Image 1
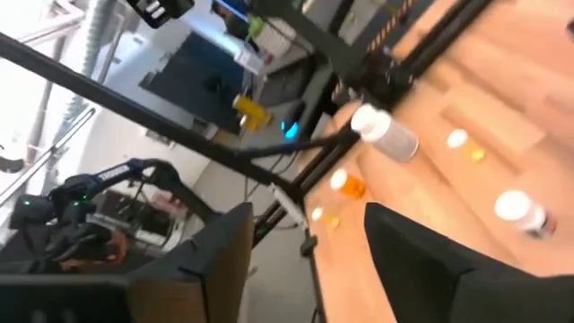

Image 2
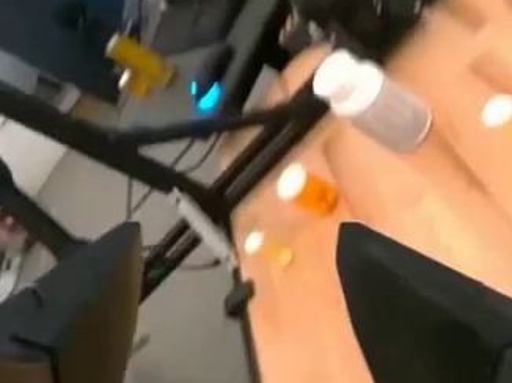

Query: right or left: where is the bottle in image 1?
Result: right
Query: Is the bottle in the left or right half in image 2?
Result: right
